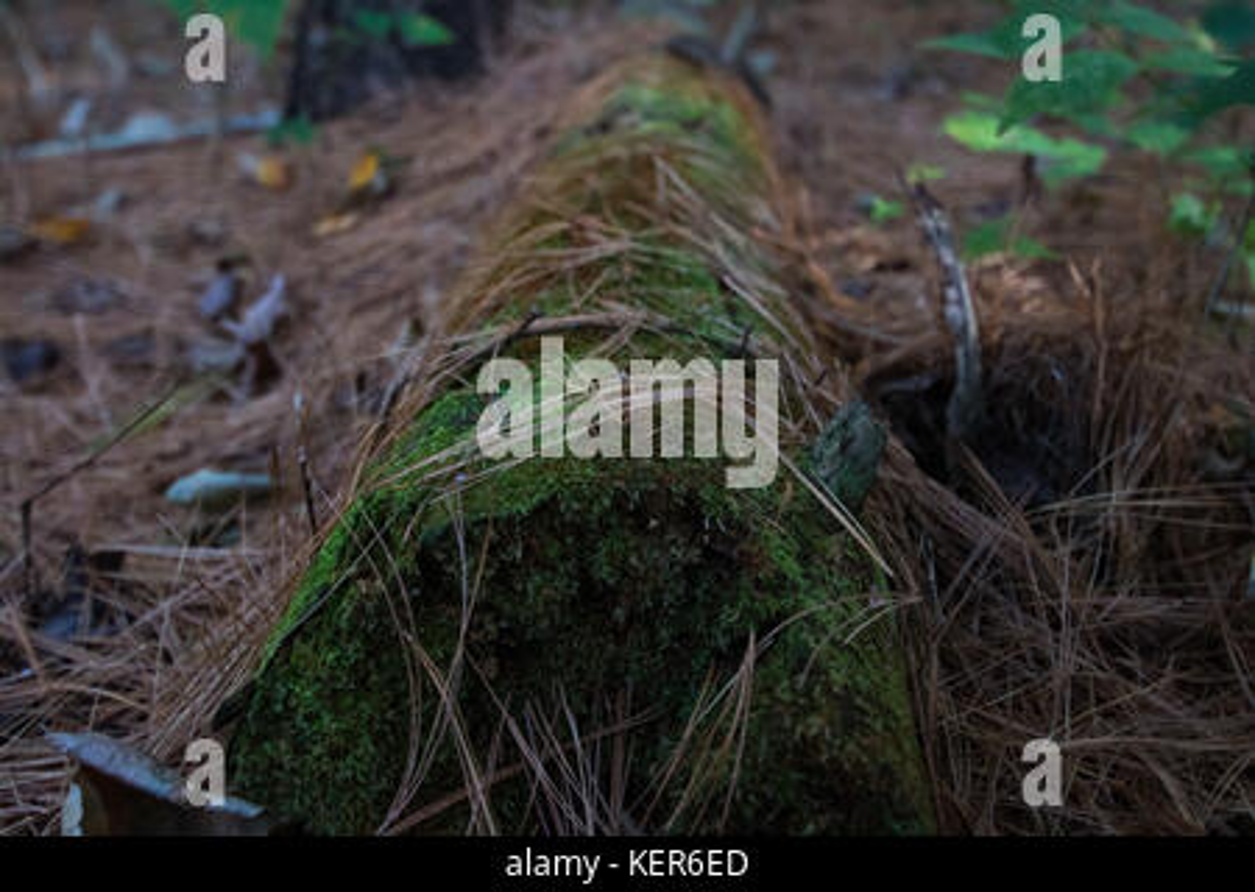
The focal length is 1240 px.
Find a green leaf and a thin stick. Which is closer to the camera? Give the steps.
Green leaf: pixel (1027, 146), depth ~ 79.4 cm
Thin stick: pixel (955, 319), depth ~ 64.8 cm
Comparison: 64.8 < 79.4
Closer to the camera: thin stick
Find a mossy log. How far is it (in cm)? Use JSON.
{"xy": [603, 550], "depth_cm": 47.1}
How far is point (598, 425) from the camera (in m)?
0.492
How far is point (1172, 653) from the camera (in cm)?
57.3
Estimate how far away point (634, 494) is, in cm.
46.9
